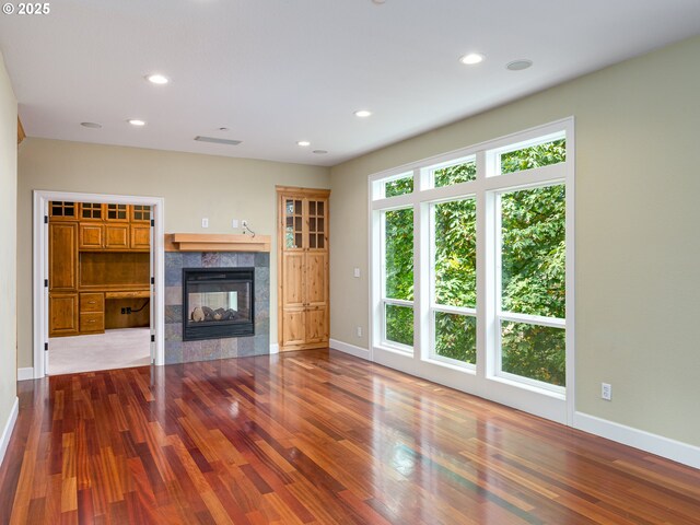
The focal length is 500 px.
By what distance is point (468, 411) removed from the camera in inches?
168

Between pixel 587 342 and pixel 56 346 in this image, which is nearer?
pixel 587 342

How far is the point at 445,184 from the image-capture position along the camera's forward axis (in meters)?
5.29

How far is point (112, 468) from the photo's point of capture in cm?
312

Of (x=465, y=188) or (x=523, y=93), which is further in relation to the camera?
(x=465, y=188)

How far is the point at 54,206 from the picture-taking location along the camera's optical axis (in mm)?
8422

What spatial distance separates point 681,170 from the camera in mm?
3189

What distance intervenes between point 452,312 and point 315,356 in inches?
92.5

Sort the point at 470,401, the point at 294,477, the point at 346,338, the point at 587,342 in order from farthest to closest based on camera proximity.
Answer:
the point at 346,338
the point at 470,401
the point at 587,342
the point at 294,477

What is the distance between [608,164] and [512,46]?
3.74 feet

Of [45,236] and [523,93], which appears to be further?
[45,236]

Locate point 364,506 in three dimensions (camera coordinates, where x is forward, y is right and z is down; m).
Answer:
(2.61, 0.08, 1.28)

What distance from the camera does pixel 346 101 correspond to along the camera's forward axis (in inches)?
172

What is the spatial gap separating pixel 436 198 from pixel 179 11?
10.6 feet

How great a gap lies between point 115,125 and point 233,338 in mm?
3061

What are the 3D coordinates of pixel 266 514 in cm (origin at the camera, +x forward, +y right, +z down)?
(254, -43, 129)

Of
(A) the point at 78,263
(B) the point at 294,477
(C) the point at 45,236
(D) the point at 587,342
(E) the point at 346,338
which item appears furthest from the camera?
(A) the point at 78,263

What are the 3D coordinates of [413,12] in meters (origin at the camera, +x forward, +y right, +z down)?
(2.79, 0.36, -1.40)

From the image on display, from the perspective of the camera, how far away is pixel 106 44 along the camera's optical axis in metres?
3.18

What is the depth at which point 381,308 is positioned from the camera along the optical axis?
20.9ft

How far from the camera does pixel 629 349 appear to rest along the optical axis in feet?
11.4

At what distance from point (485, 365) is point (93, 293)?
7.09 metres

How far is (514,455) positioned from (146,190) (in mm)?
5102
